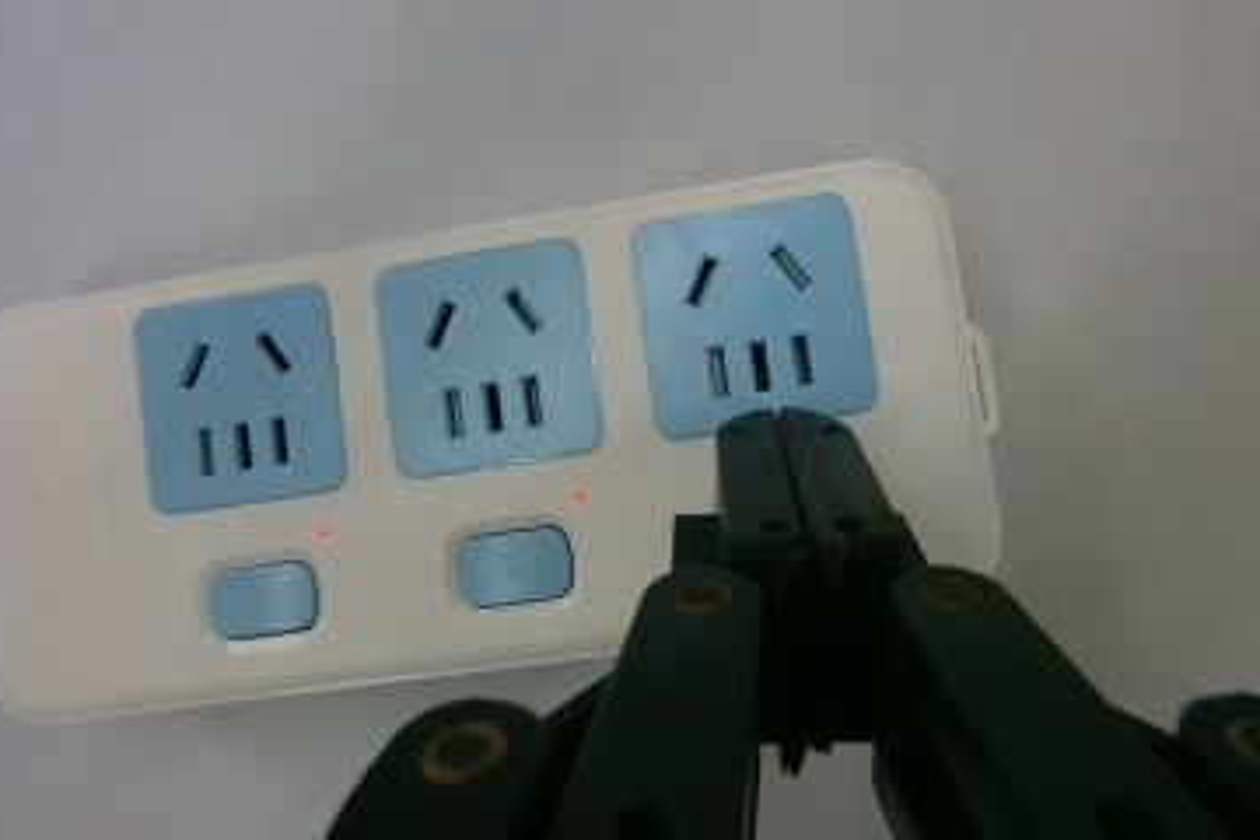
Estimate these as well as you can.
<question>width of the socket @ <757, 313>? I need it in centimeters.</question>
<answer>around 3.4 cm</answer>
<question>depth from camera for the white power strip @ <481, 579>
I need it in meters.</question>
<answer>around 0.118 m</answer>
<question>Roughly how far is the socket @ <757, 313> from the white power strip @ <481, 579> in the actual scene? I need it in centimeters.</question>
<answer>around 6.0 cm</answer>
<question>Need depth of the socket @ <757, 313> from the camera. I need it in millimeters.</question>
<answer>around 117 mm</answer>
